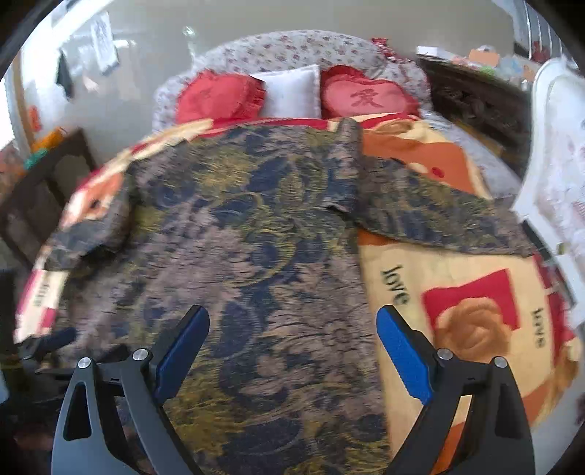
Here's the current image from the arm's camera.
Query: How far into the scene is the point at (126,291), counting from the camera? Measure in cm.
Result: About 23.2 cm
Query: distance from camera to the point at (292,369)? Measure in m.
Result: About 0.165 m
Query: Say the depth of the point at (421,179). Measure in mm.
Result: About 308 mm
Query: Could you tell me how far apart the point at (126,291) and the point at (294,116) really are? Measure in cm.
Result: About 77.5 cm
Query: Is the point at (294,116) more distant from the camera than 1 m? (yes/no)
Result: No
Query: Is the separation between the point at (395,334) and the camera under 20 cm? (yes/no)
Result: Yes
